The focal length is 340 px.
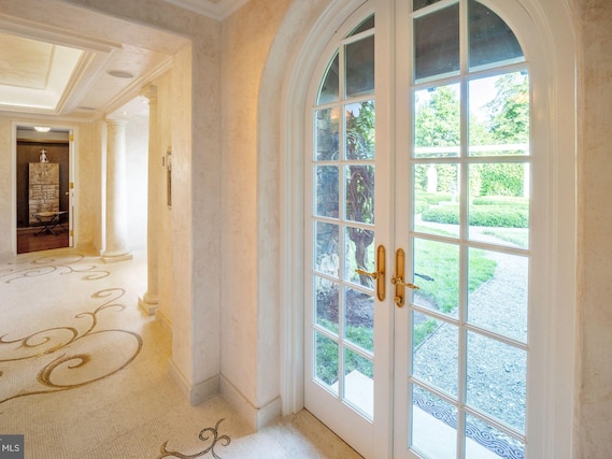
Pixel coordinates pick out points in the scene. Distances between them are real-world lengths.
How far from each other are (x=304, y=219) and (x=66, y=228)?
35.2 feet

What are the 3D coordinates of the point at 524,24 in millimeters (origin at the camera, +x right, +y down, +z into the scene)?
(743, -701, 1173)

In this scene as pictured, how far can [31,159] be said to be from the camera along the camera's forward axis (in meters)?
9.49

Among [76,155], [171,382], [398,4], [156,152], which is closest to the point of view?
[398,4]

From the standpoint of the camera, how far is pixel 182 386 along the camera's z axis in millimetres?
2310

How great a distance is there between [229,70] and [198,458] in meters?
2.26

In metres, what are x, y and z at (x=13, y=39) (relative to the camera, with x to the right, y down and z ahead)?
(-2.87, -1.87, 3.18)

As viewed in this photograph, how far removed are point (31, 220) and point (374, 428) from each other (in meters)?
11.7

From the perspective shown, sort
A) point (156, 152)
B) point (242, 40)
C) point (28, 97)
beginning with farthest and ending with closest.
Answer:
point (28, 97)
point (156, 152)
point (242, 40)

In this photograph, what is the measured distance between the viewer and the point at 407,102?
1.50m

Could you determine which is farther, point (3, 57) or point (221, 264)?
point (3, 57)

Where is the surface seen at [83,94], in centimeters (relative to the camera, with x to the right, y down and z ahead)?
(-302, -183, 443)

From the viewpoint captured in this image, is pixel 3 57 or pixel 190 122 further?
pixel 3 57

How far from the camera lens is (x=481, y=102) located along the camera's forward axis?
1301mm

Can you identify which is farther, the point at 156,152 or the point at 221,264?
the point at 156,152

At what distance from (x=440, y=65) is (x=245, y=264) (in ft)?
4.78

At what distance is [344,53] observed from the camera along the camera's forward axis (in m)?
1.76

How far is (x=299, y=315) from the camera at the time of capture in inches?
83.0

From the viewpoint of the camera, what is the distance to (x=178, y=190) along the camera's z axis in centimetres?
229

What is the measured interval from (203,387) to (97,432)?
63 cm

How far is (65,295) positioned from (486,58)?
4882 mm

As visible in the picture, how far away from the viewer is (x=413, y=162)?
151 centimetres

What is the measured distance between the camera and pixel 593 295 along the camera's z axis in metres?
0.93
